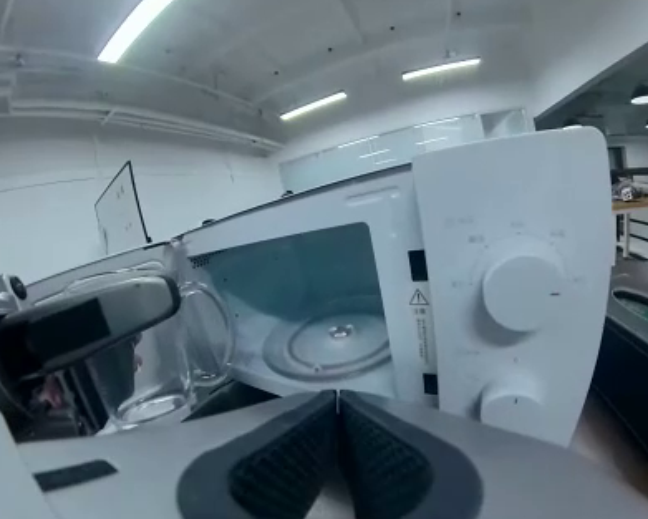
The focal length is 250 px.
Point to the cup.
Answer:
(161, 342)

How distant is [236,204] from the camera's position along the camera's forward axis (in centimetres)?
475.1

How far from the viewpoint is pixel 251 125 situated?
188.04 inches

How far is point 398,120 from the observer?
15.123ft

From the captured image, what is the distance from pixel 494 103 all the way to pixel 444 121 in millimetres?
1071

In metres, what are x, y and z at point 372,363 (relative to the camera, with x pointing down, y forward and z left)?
(0.129, 0.289, -0.059)

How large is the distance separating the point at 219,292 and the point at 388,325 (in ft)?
0.974

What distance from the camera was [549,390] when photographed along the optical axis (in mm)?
100

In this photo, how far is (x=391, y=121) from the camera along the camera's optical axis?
466.9cm

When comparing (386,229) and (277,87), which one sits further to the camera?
(277,87)

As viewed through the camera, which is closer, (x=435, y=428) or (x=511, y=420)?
(x=435, y=428)

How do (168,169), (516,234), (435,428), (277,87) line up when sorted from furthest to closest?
(277,87)
(168,169)
(516,234)
(435,428)

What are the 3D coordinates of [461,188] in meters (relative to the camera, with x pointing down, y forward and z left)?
(-0.036, 0.111, -0.067)

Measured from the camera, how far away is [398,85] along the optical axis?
4.374 meters

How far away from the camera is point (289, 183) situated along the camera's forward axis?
234.64 inches

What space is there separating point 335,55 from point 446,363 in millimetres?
5274

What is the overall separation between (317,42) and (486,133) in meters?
3.509

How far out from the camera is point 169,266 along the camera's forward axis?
0.323 m
